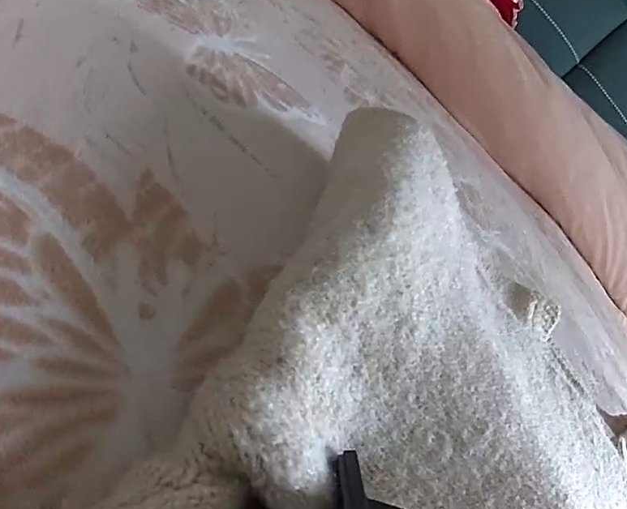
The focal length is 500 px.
So how far away from us is the point at column 545, row 198 in this picture, in inches? ~30.0 inches
What's the 3D distance the rolled peach duvet @ column 513, row 81 to the point at column 612, row 61, in inches? ~41.0 inches
Estimate how far from the lens the point at column 124, row 323 is. Answer in inches. ~4.4 inches
At what distance from the camera does the rolled peach duvet @ column 513, row 81 appear, in inches? ~26.8 inches
Is the point at column 208, row 461 more in the foreground than the point at column 384, row 442? Reply YES or NO. YES
